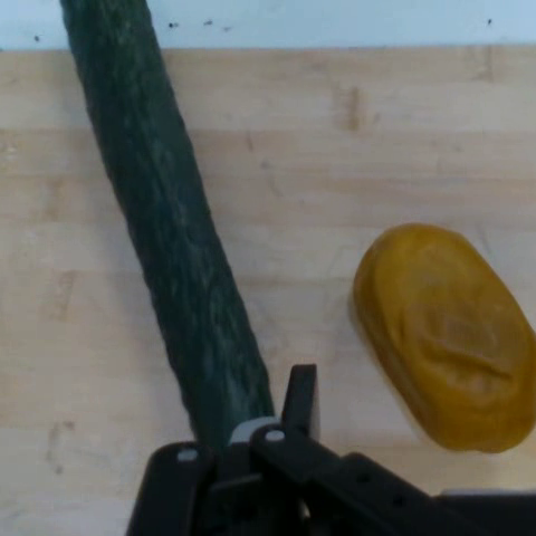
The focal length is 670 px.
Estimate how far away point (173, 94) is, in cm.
33.1
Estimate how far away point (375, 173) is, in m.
0.33
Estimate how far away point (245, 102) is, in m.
0.35
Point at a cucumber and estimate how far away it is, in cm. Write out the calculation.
Position in the image: (140, 128)
Edge pixels: (128, 228), (207, 203)
Size in the image = sqrt((207 - 128)**2 + (228 - 203)**2) = 83 px
True size ~ 3.7 cm
Depth = focal length * true size / size in the image = 670 * 3.7 / 83 = 29.9 cm
